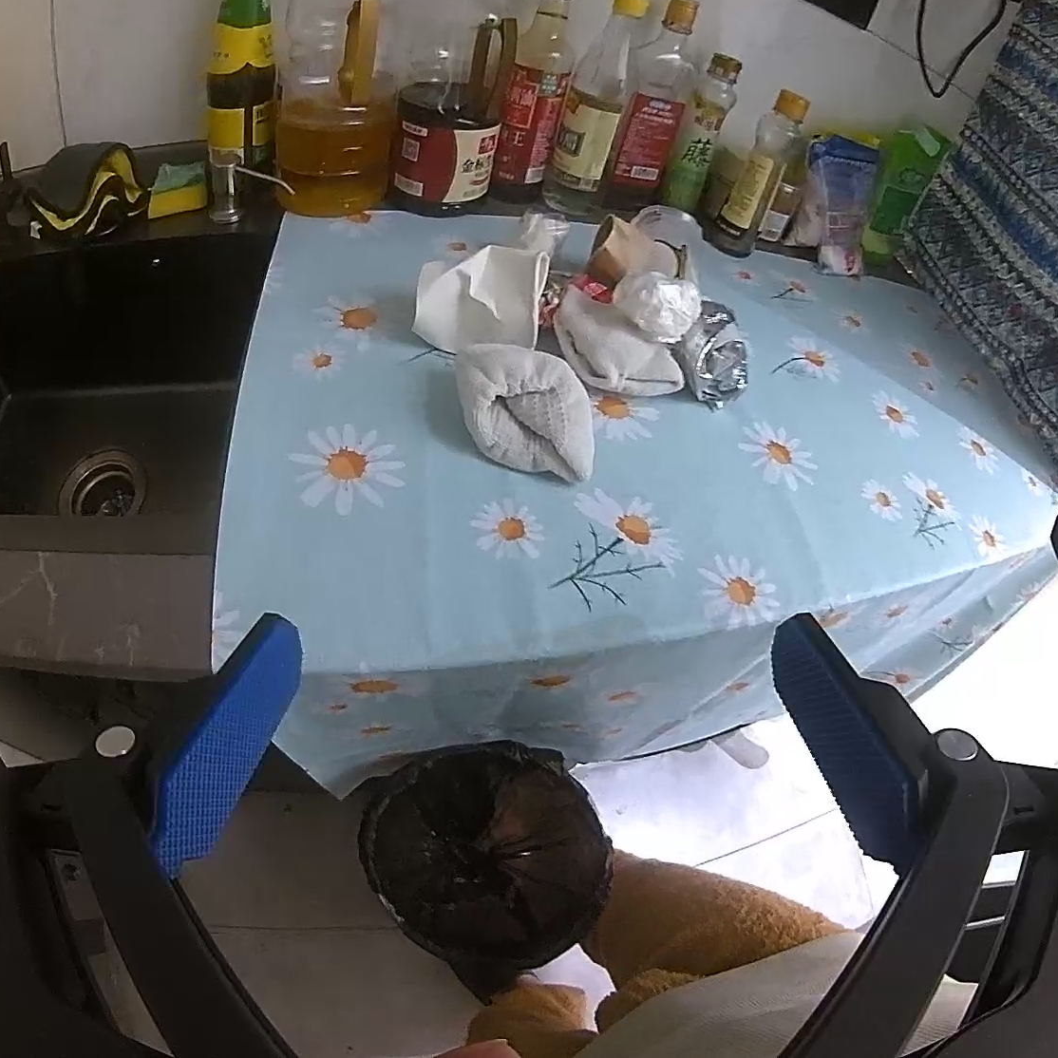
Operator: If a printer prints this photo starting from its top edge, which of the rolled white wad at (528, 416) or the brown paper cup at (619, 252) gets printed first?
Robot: the brown paper cup
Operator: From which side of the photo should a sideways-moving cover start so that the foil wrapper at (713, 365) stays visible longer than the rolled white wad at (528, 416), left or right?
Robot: left
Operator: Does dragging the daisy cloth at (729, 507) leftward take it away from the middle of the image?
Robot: no
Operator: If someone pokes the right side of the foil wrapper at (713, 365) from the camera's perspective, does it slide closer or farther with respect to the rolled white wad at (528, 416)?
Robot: closer
